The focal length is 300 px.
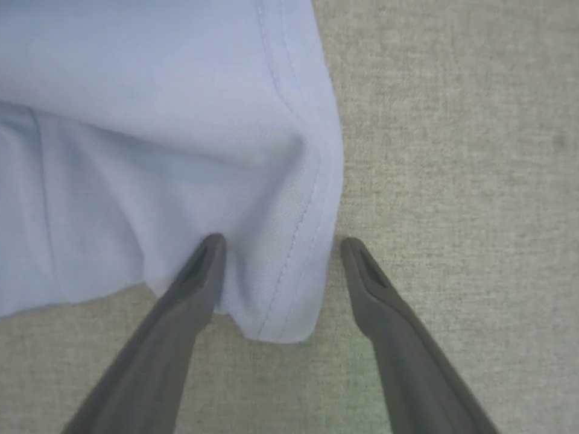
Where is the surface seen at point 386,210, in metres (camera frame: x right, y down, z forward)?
(0.032, -0.002, 0.099)

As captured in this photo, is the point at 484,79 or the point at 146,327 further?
the point at 484,79

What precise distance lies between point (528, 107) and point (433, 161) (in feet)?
0.136

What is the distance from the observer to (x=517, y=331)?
0.107 meters

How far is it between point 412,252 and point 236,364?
68mm

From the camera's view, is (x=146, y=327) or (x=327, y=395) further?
(x=327, y=395)

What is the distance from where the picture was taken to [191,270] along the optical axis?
8.6 centimetres

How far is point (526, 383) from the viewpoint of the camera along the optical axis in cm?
10.8

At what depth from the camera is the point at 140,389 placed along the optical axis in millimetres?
55

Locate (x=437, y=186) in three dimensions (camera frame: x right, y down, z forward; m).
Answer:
(0.049, -0.010, 0.101)

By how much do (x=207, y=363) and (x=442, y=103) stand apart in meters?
0.116

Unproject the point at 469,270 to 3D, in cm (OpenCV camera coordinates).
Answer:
(6.1, 1.8, 10.3)

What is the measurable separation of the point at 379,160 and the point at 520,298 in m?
0.070

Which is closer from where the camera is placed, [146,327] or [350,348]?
[146,327]

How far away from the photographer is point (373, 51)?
98 mm

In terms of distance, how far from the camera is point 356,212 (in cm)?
9.8

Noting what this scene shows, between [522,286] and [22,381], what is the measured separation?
0.173m

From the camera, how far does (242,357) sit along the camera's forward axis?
3.76 inches

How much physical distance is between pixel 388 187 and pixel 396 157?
1.1 cm

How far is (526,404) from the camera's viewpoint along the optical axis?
109mm

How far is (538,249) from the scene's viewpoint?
107 millimetres
